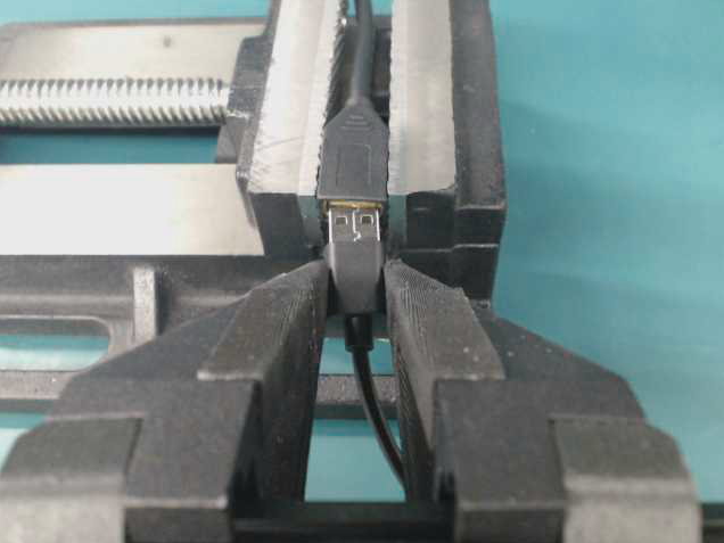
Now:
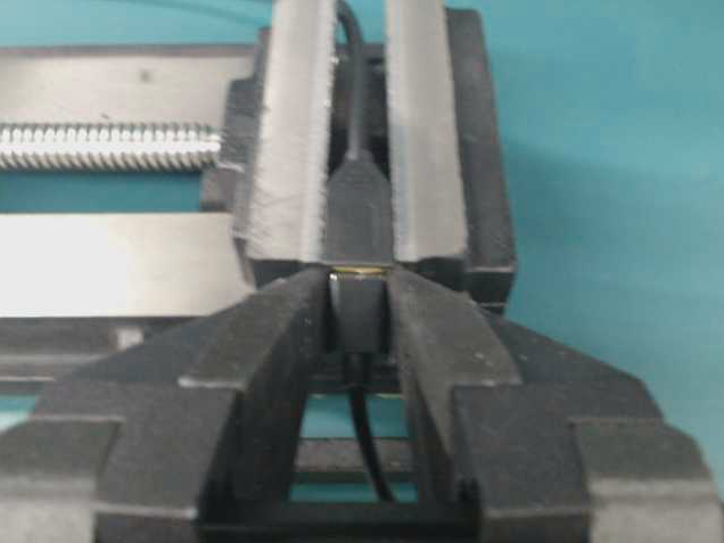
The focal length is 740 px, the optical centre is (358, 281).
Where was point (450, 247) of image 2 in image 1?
[441, 184]
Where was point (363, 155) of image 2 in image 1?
[363, 101]
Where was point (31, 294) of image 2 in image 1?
[52, 235]
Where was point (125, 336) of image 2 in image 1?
[139, 275]
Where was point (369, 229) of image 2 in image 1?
[365, 166]
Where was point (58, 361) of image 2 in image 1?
[77, 301]
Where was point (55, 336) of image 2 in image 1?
[74, 276]
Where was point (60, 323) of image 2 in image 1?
[79, 262]
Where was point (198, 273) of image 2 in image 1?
[208, 217]
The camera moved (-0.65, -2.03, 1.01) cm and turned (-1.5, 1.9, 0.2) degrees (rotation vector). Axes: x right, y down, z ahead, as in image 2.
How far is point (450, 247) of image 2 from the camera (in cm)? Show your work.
Same point in image 1: (441, 184)
Lens distortion: small
Corrected for the turn = (441, 184) rotated by (1.5, -1.9, -0.2) degrees = (416, 164)
Shift in y = 164 - 247 = -83 px
Pixels from centre = 164 - 281 = -117 px
Depth = (focal length * move down - pixels from centre * move ahead) / shift = (740 * (-2.03) - (-117) * 1.01) / (-83) = (-1502.2 - (-118.17)) / (-83) = -1384.03 / (-83) = 16.7 cm
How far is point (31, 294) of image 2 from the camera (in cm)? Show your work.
Same point in image 1: (52, 235)
Lens distortion: small
Corrected for the turn = (52, 235) rotated by (1.5, -1.9, -0.2) degrees = (22, 216)
Shift in y = 216 - 294 = -78 px
Pixels from centre = 216 - 281 = -65 px
Depth = (focal length * move down - pixels from centre * move ahead) / shift = (740 * (-2.03) - (-65) * 1.01) / (-78) = (-1502.2 - (-65.65)) / (-78) = -1436.55 / (-78) = 18.4 cm
